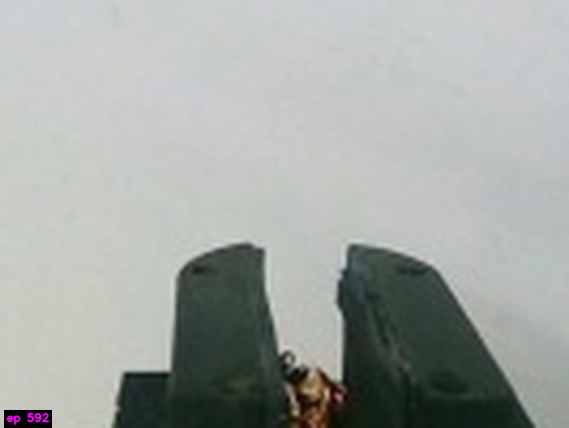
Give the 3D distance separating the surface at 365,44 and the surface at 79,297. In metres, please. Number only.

0.085

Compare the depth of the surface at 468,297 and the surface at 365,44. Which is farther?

surface at 365,44

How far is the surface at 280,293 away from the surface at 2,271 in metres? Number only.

0.064

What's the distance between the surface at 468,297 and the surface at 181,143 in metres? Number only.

0.073

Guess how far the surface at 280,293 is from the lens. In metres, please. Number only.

0.185

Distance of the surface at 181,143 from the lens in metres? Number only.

0.209

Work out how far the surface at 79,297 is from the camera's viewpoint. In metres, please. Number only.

0.194

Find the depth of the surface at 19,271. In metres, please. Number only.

0.200

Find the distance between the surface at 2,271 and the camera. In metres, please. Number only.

0.201

